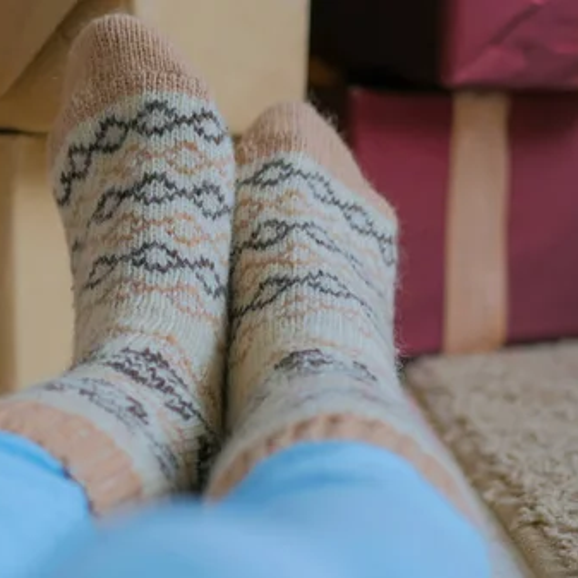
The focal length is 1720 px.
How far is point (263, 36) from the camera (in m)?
1.198
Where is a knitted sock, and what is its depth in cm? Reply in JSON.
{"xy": [136, 273], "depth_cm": 98.6}
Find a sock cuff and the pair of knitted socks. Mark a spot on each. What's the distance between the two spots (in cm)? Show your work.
Sock cuff: pixel (340, 431), depth ≈ 73.9 cm
Pair of knitted socks: pixel (208, 287), depth ≈ 99.8 cm
Gap in the image plane ≈ 7.3 cm
Depth gap = 99.8 − 73.9 = 25.9 cm
Distance = √(gap in the image plane² + depth gap²) = √(7.3² + 25.9²) = 26.9 cm
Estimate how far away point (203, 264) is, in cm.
100.8
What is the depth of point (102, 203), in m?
1.061
